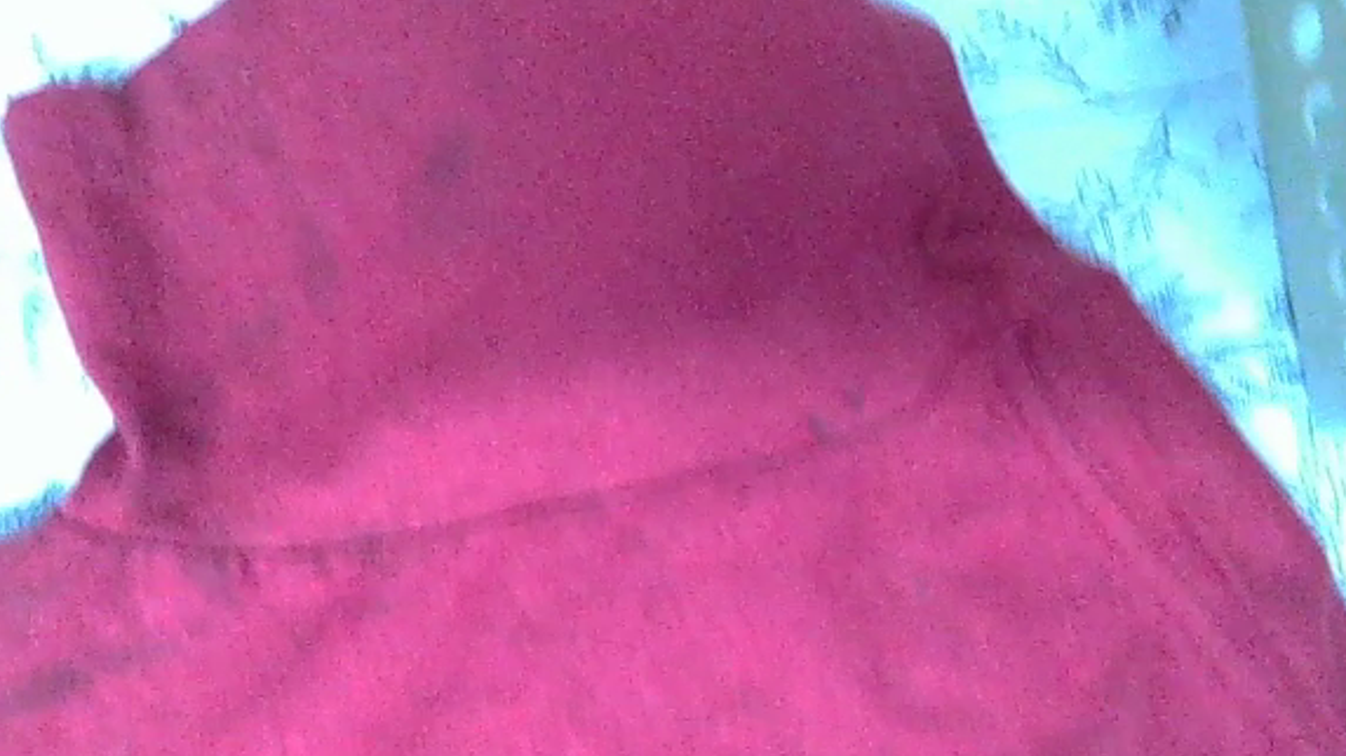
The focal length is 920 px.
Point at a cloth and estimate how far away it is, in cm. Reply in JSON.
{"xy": [635, 489], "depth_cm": 19.6}
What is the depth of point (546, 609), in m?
0.20
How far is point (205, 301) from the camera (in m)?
0.21
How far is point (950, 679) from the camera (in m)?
0.19
